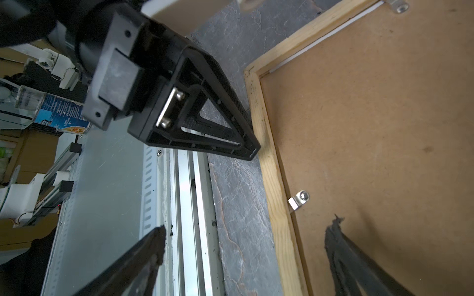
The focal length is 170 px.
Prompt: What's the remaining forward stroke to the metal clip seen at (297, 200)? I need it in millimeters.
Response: Still 37 mm.

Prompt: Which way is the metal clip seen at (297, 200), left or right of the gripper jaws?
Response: Right, as far as I can tell.

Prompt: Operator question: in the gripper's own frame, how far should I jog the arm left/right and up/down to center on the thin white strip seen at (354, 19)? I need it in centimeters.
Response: Go 10 cm to the right and 11 cm up.

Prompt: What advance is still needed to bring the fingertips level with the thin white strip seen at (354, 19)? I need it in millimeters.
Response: Estimated 110 mm.

